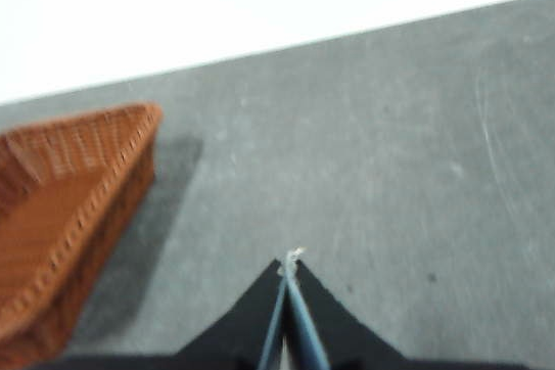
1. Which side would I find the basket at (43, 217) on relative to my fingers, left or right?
left
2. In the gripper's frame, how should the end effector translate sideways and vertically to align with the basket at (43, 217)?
left 23.7 cm; down 12.1 cm
